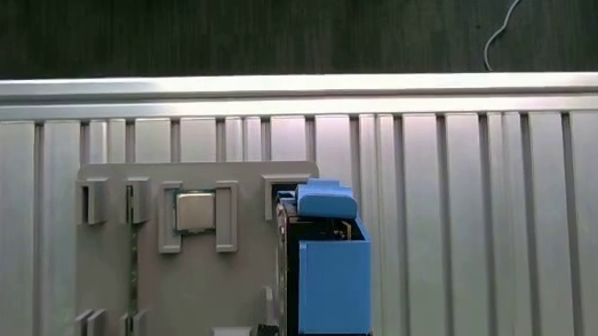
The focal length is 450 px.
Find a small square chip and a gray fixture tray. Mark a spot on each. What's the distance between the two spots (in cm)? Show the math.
Small square chip: pixel (196, 209), depth ≈ 37.5 cm
Gray fixture tray: pixel (151, 327), depth ≈ 37.6 cm
Offset across the image ≈ 10.6 cm
Depth offset = 37.6 - 37.5 = 0.1 cm
Distance = √(offset across the image² + depth offset²) = √(10.6² + 0.1²) = 10.6 cm
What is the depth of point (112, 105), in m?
0.393
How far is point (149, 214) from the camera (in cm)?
37.8
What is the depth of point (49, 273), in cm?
38.2
